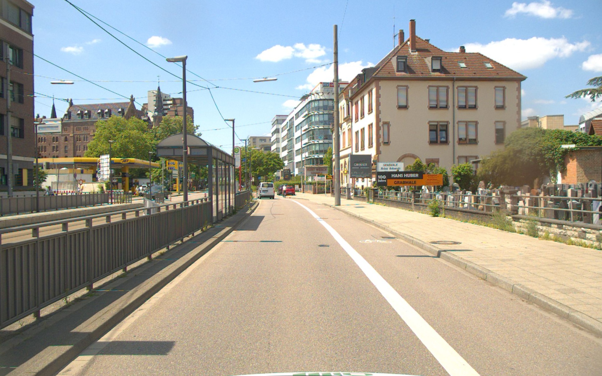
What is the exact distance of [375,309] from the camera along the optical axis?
623cm

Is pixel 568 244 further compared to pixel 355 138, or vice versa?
pixel 355 138

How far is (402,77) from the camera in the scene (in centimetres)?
4938

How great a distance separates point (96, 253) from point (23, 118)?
44.1 metres

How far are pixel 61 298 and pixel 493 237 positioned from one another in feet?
35.1

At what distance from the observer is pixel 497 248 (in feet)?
37.0

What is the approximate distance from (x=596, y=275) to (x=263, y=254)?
20.5 ft

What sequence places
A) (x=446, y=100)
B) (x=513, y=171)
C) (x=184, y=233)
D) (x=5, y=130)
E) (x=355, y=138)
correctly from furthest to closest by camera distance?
(x=355, y=138)
(x=446, y=100)
(x=5, y=130)
(x=513, y=171)
(x=184, y=233)

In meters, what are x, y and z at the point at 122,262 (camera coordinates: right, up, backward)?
(-2.85, -1.15, -7.88)

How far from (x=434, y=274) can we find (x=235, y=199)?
17.5 m

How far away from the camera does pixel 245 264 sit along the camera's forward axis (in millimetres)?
9694

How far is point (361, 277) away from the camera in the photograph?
8479 mm

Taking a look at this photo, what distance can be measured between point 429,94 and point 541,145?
17.4 metres

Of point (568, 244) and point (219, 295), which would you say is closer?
point (219, 295)

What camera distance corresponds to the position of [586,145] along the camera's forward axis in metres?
31.8

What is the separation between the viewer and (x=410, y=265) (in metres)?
9.77

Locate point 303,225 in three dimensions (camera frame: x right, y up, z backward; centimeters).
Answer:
(-7, -144, -1881)

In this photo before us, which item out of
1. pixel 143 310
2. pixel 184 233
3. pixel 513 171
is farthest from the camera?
pixel 513 171

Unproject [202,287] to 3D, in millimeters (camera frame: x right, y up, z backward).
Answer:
(-1540, -1455, -7548)

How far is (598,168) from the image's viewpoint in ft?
104

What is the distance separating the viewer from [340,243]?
13.2 metres

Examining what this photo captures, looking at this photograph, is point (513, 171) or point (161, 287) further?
point (513, 171)

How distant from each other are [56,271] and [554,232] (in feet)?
36.6
